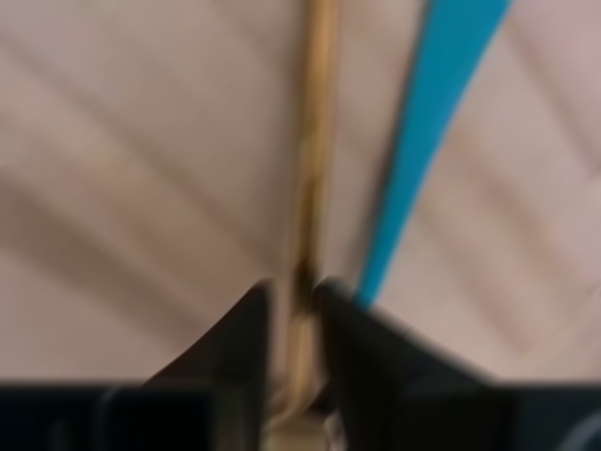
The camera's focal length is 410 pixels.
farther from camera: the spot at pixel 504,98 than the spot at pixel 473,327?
No.
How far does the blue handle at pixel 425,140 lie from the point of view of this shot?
11.9 cm.
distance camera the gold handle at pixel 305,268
11.6 cm.
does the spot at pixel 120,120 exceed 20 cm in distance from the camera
No.
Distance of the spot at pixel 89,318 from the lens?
11.1 cm.
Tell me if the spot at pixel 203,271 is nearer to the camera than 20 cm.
Yes.
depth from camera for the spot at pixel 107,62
9.5 cm.
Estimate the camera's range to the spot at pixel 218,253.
11.5 cm.
